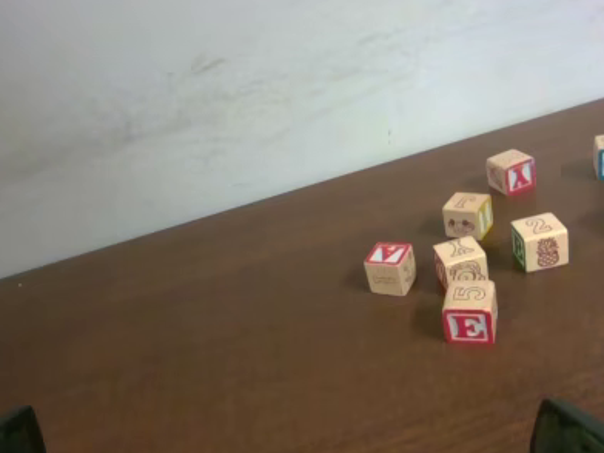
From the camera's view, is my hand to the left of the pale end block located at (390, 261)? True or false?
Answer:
True.
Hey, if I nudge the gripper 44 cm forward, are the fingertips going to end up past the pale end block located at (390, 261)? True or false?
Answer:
True.
